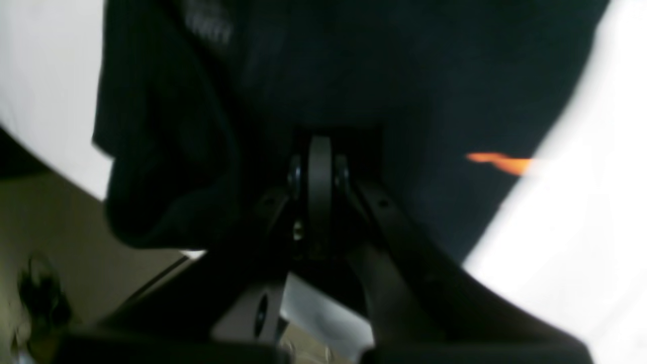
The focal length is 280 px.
What distance is the point at (30, 75) from the camera at? 0.200 metres
distance from camera to the point at (289, 293)? 0.193 metres
How far into the scene is the point at (152, 53), counting from the camera? 0.147 metres
